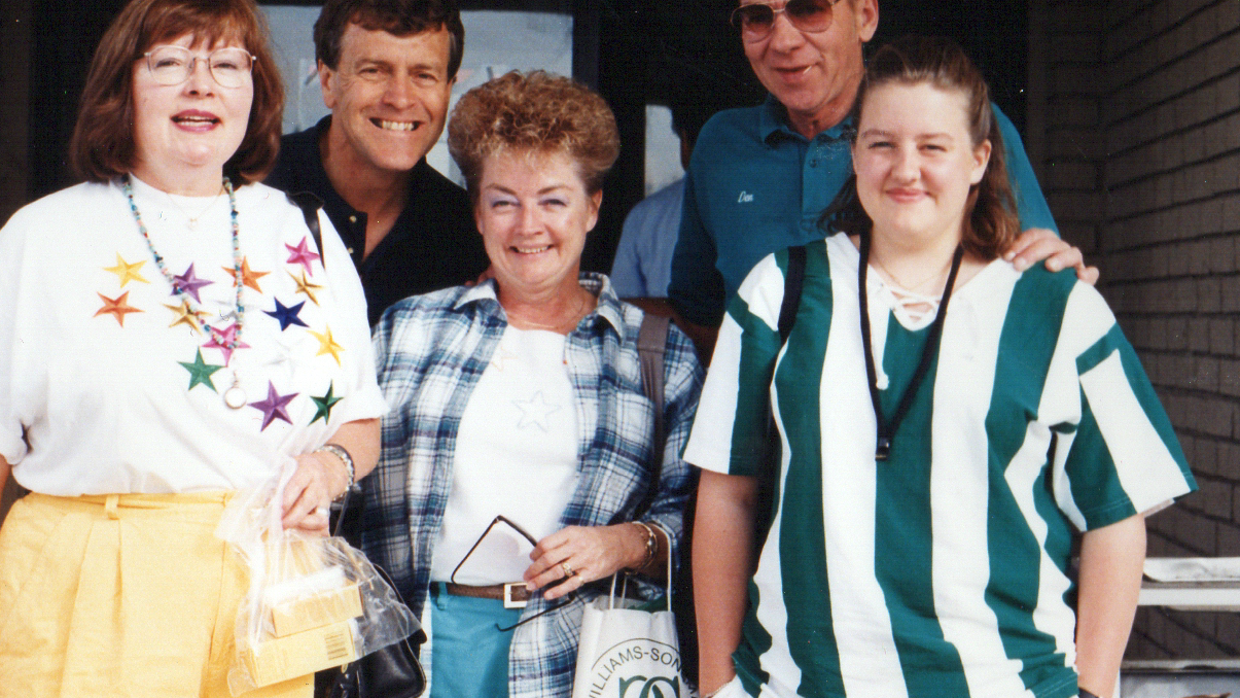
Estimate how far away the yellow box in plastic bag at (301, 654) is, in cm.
243.8
